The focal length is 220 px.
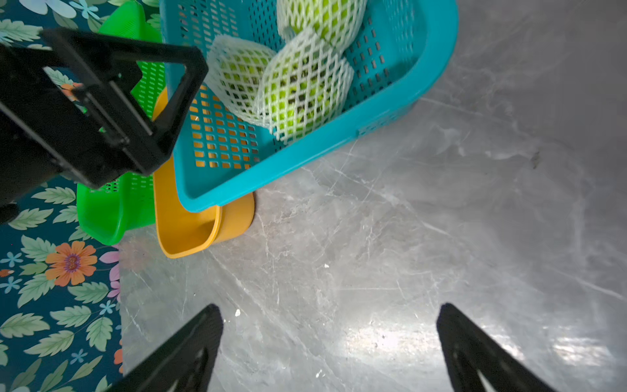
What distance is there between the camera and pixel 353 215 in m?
0.237

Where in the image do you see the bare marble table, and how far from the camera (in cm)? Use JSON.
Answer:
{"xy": [407, 220], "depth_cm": 20.8}

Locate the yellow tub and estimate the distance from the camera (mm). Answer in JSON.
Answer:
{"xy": [189, 234], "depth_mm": 356}

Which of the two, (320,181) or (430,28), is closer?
(430,28)

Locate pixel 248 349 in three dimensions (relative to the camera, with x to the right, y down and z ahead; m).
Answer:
(-0.107, 0.211, 0.314)

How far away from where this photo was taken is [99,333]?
58.9 centimetres

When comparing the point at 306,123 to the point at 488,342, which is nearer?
the point at 488,342

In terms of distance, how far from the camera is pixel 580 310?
0.147 metres

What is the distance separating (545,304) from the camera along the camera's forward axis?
0.156 meters

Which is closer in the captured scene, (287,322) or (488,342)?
(488,342)

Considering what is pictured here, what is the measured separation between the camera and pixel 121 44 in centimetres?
11.2

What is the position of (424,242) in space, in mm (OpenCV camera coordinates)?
(92, 44, 199)

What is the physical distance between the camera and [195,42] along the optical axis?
25.9cm

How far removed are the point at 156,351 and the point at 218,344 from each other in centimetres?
3.4

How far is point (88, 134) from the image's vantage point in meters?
0.117

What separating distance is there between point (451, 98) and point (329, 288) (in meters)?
0.214

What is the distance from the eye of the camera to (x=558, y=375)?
0.151m

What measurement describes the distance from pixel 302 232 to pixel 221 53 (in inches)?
7.80

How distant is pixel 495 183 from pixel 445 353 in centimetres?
13.9
